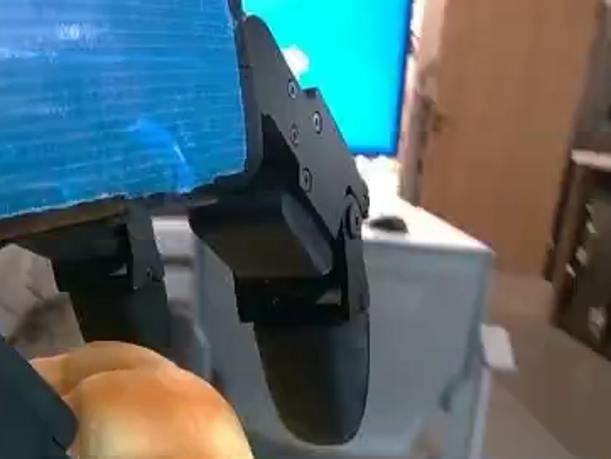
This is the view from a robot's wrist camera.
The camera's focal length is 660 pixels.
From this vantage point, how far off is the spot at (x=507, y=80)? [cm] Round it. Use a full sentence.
The z-distance from the camera to the spot at (x=507, y=80) is 379 centimetres.

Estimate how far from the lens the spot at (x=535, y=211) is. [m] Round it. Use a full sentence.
The camera sees the spot at (x=535, y=211) at a depth of 3.79 metres.

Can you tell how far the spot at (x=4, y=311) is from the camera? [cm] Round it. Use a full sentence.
From the viewpoint of this photo, the spot at (x=4, y=311) is 215 centimetres away.

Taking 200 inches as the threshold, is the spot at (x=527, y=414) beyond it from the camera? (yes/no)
no

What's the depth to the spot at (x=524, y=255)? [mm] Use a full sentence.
The spot at (x=524, y=255) lies at roughly 3845 millimetres from the camera.

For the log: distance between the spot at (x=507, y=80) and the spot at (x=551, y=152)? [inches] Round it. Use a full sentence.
The spot at (x=551, y=152) lies at a distance from the spot at (x=507, y=80) of about 18 inches.

